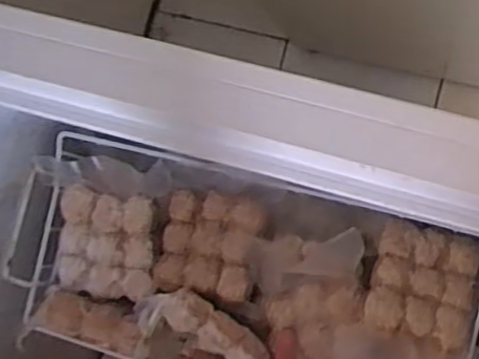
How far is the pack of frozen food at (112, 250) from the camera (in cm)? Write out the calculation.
Endpoints: (106, 194), (106, 299)
True size ≈ 11.2 cm
Size in the image = 299 - 194 = 105 px
Focal length ≈ 700 px
Distance from the camera = focal length × true size / size in the image = 700 × 11.2 / 105 = 74.7 cm
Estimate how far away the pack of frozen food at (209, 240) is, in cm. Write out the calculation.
Endpoints: (222, 193), (200, 294)
True size ≈ 11.1 cm
Size in the image = √((222 - 200)² + (294 - 193)²) = 103 px
Distance from the camera = focal length × true size / size in the image = 700 × 11.1 / 103 = 75.4 cm
